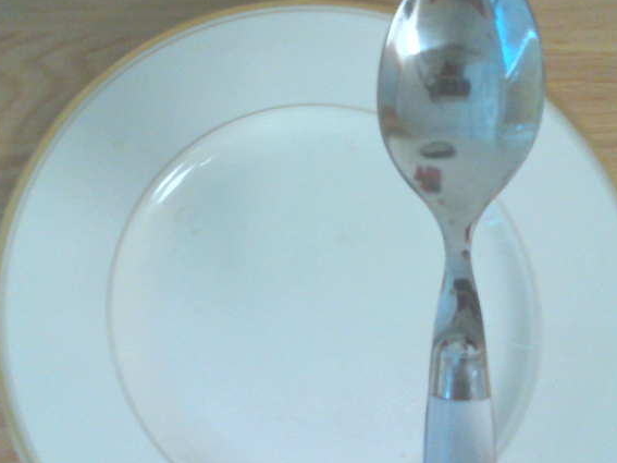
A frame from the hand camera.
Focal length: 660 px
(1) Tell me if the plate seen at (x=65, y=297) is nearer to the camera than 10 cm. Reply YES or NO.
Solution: NO
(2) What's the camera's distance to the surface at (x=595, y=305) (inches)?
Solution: 10.1 in
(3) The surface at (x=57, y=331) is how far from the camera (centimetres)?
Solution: 23.9 cm
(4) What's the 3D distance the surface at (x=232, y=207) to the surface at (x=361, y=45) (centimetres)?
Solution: 7.9 cm
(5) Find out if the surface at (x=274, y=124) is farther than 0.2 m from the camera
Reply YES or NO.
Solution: YES
